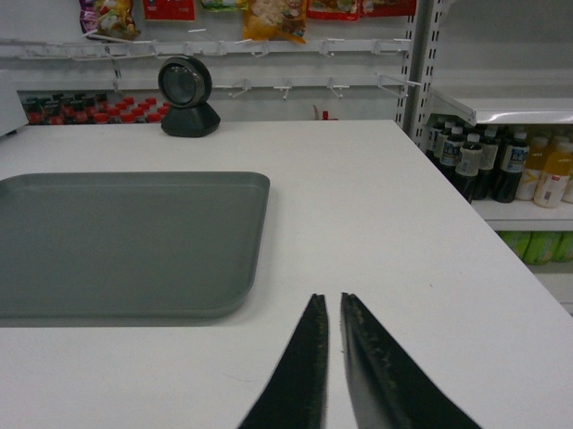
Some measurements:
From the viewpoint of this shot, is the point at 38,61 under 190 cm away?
Yes.
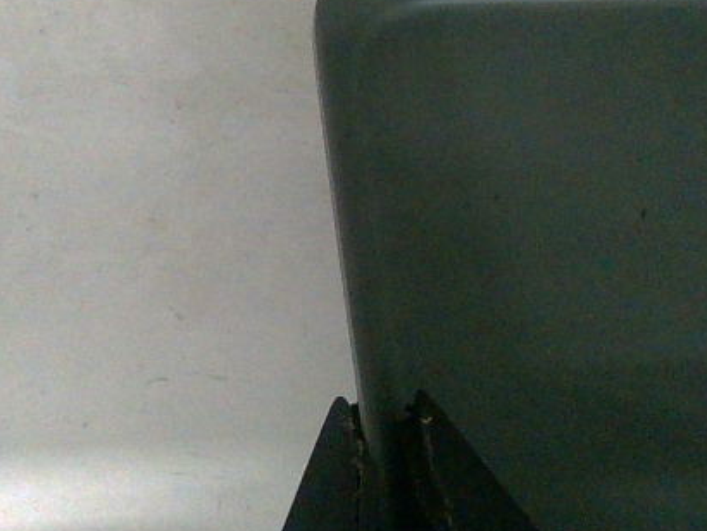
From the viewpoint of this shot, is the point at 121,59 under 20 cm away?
No.
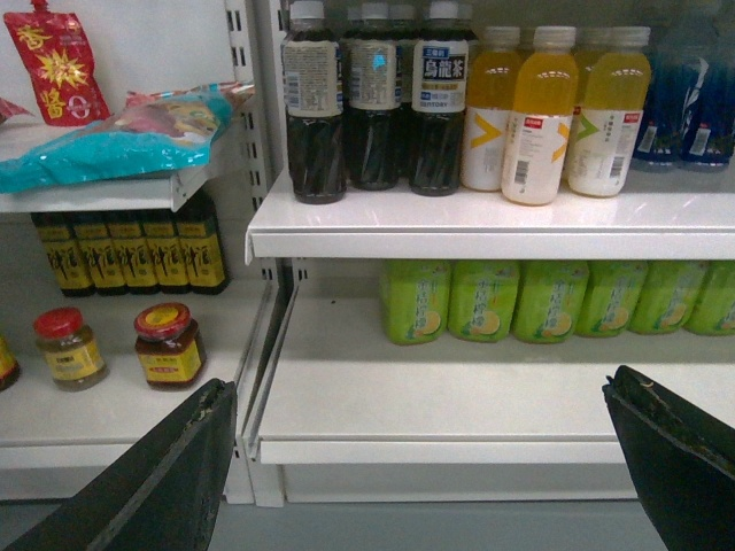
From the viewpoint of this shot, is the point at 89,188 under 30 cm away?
No.
